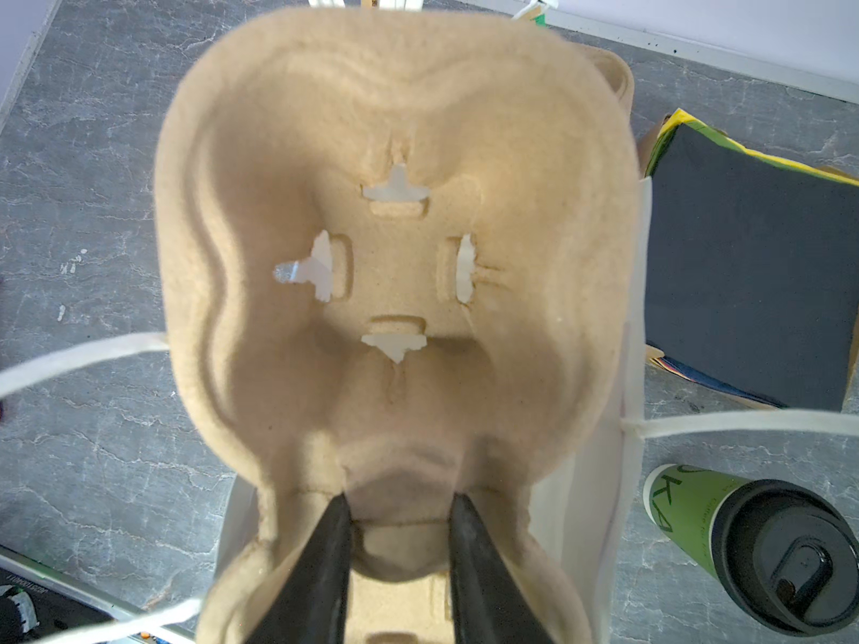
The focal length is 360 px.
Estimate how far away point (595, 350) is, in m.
0.08
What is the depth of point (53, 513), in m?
0.38
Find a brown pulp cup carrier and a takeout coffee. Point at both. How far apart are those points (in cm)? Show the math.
Brown pulp cup carrier: pixel (395, 251), depth ≈ 11.1 cm
Takeout coffee: pixel (763, 551), depth ≈ 23.4 cm
Offset in the image plane ≈ 28.8 cm
Depth offset = 23.4 − 11.1 = 12.3 cm
Distance = √(offset in the image plane² + depth offset²) = √(28.8² + 12.3²) = 31.3 cm
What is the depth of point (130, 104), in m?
0.44
